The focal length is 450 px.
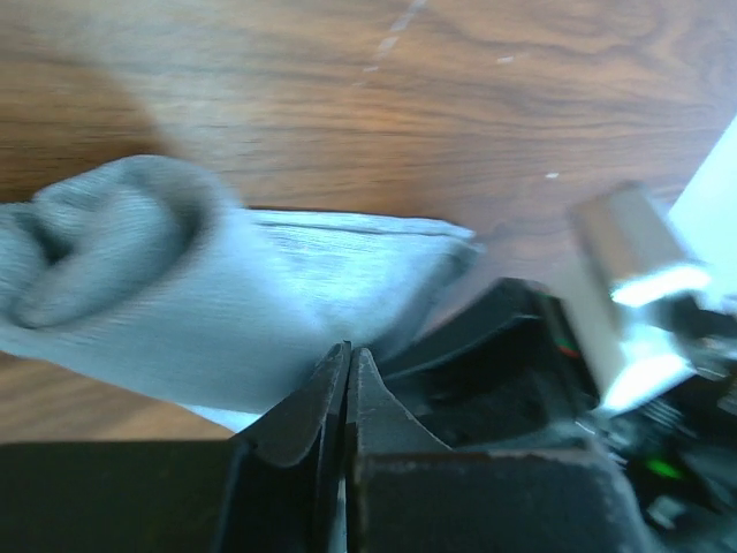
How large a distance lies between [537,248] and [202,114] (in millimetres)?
259

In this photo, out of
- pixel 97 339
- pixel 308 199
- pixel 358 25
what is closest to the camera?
pixel 97 339

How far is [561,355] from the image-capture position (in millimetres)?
165

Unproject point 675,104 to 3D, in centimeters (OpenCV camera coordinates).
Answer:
(22.2, -13.0, 32.8)

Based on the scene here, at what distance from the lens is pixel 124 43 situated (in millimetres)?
92

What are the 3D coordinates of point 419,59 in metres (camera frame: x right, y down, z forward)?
(0.014, -0.072, 0.146)

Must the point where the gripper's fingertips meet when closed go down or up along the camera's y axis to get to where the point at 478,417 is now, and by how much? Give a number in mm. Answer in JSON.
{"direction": "down", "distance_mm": 29}

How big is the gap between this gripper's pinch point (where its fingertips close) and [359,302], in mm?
55

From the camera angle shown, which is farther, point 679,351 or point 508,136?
point 508,136

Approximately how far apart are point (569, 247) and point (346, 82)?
28.5cm

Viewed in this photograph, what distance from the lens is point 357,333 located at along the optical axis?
0.213 metres

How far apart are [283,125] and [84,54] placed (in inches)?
1.98

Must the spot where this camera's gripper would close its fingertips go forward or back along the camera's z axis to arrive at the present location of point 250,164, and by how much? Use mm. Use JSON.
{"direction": "back", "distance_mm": 20}

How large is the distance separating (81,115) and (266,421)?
0.246ft

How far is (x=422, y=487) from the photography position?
0.032 meters

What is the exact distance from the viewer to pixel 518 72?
0.183m

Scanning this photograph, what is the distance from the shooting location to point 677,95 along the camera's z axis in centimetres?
31.9

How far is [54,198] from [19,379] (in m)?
0.058

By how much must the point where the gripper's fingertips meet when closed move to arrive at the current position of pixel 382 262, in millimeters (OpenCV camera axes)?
(11, -32, 48)

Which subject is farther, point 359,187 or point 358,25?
point 359,187

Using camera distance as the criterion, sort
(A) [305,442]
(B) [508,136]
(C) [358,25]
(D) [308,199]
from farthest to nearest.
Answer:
(B) [508,136]
(D) [308,199]
(C) [358,25]
(A) [305,442]

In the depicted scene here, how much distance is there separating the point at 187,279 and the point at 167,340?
16 millimetres

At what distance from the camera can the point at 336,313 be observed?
19.3 centimetres

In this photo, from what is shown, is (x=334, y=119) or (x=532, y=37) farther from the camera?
(x=532, y=37)

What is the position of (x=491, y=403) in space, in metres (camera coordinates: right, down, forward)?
(0.045, 0.048, 0.174)

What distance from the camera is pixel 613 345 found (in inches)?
5.98

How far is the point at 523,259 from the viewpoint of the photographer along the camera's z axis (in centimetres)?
30.9
